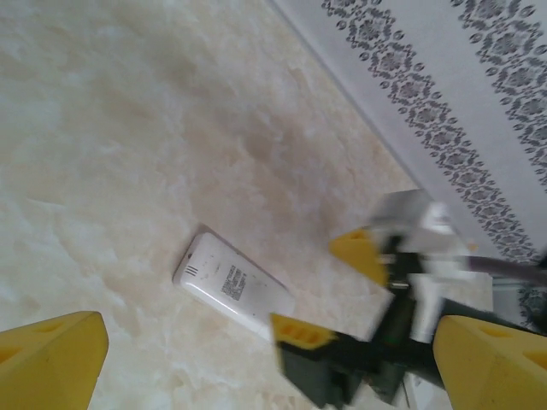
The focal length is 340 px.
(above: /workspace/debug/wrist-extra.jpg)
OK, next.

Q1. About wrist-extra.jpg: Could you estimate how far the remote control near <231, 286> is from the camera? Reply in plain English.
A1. The picture puts the remote control near <231, 286> at a depth of 0.295m.

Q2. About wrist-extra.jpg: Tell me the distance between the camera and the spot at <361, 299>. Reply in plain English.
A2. The distance from the camera to the spot at <361, 299> is 0.451m.

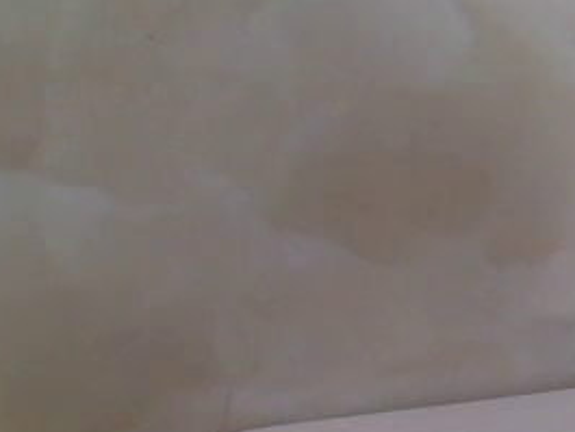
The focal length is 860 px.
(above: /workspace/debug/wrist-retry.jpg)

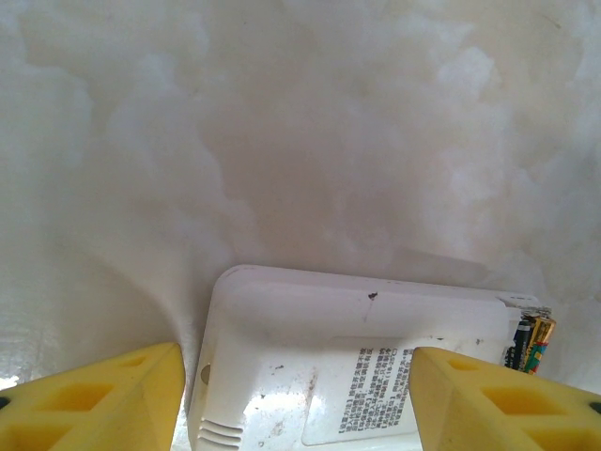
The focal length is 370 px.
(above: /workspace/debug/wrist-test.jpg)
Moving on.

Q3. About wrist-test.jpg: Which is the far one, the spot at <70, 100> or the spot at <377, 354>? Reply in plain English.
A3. Of the spot at <70, 100> and the spot at <377, 354>, the more remote from the camera is the spot at <377, 354>.

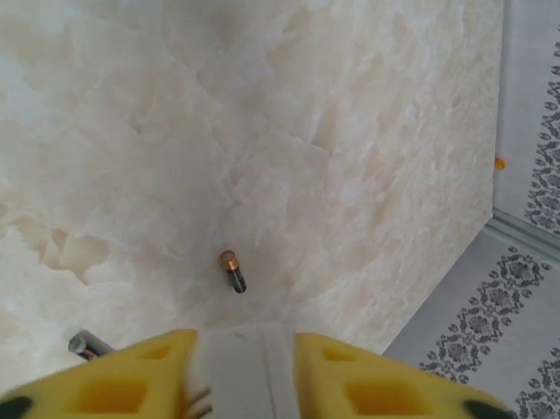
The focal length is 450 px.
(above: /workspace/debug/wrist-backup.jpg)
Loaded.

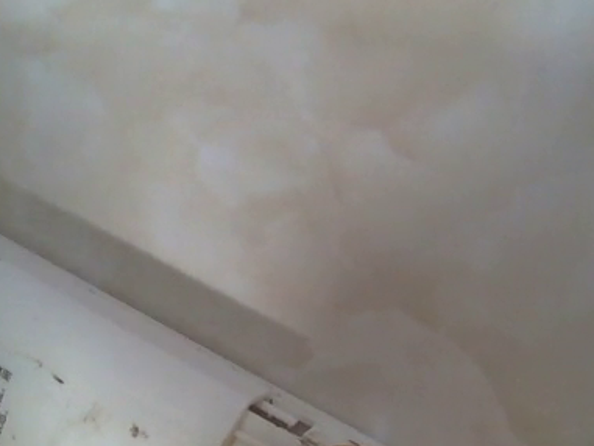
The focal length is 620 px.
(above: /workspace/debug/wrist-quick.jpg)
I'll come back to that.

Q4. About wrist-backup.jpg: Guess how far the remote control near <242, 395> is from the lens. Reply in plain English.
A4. From the lens, the remote control near <242, 395> is about 0.069m away.

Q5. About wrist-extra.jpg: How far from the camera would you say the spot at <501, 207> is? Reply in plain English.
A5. The spot at <501, 207> sits 0.688m from the camera.

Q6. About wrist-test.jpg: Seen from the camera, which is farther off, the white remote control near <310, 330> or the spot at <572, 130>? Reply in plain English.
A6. Between the white remote control near <310, 330> and the spot at <572, 130>, the one lying at greater depth is the spot at <572, 130>.

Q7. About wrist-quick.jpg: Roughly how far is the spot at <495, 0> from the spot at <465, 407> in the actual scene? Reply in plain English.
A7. The real-world distance between the spot at <495, 0> and the spot at <465, 407> is approximately 0.066m.

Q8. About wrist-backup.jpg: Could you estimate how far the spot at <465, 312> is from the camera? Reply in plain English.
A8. By my estimate, the spot at <465, 312> is 0.799m from the camera.

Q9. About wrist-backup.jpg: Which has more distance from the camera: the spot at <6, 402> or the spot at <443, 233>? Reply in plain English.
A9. Checking the spot at <443, 233> against the spot at <6, 402>, the farther from the camera turns out to be the spot at <443, 233>.

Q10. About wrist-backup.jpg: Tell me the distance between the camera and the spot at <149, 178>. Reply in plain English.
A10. The range from the camera to the spot at <149, 178> is 0.247m.

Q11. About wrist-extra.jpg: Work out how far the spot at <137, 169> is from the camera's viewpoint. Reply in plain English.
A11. The spot at <137, 169> is at a depth of 0.278m.

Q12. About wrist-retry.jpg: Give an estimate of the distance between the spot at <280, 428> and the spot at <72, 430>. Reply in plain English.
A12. The distance of the spot at <280, 428> from the spot at <72, 430> is about 0.022m.

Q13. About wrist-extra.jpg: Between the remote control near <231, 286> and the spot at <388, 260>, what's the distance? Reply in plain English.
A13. The straight-line distance between the remote control near <231, 286> and the spot at <388, 260> is 0.150m.

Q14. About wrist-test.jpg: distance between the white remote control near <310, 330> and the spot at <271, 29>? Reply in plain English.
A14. The real-world distance between the white remote control near <310, 330> and the spot at <271, 29> is approximately 0.074m.

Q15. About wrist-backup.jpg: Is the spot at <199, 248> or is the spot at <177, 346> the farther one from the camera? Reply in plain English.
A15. As for the spot at <199, 248> and the spot at <177, 346>, the farther away is the spot at <199, 248>.

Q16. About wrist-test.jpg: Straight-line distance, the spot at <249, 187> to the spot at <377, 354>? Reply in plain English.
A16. The straight-line distance between the spot at <249, 187> and the spot at <377, 354> is 0.056m.

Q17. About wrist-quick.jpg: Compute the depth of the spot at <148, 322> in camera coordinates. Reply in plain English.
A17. The depth at the spot at <148, 322> is 0.112m.

